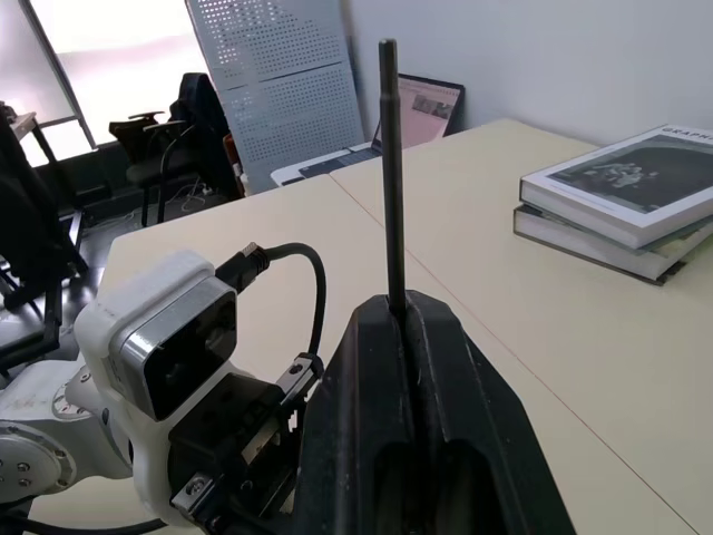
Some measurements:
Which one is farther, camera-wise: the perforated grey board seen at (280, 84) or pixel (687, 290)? the perforated grey board seen at (280, 84)
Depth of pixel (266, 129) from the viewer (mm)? 1455 millimetres
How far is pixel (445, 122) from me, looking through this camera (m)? 0.976 metres
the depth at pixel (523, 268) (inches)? 18.1 inches
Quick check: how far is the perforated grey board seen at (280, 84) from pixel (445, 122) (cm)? 66.5 centimetres
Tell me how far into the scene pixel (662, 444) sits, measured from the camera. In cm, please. 28.2 centimetres
